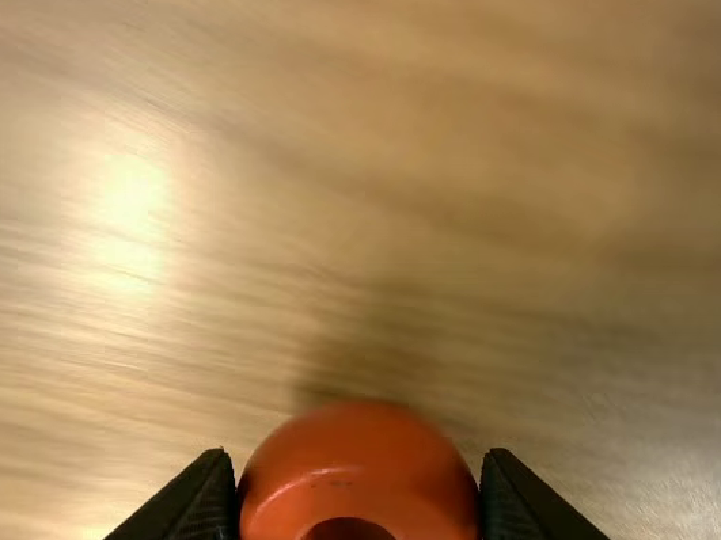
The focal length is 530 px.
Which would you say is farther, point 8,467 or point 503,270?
point 8,467

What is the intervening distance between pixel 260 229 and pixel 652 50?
0.075 metres

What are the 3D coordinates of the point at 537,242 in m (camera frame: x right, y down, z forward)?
(0.033, -0.005, 0.099)

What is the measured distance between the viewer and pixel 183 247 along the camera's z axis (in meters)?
0.105

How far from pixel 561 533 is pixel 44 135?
4.32 inches

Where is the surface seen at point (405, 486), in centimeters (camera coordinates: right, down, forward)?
(0.7, 3.5, 8.3)

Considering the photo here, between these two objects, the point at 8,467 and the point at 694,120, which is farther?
the point at 8,467

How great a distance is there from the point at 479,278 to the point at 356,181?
0.030m

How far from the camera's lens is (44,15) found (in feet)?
0.310

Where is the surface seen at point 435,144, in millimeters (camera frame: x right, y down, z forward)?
(13, -22, 95)

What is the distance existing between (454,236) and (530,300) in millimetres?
20

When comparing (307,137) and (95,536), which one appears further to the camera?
(95,536)

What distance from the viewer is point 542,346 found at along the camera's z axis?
105 millimetres

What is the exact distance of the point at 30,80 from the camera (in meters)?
0.098

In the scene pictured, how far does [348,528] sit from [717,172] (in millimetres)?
92

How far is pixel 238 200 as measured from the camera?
101mm

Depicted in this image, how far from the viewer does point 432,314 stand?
0.344ft

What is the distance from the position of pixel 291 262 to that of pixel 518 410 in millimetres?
56

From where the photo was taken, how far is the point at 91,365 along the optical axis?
0.376 feet

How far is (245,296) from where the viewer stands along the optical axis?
0.350 feet

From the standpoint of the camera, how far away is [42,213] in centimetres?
10.5
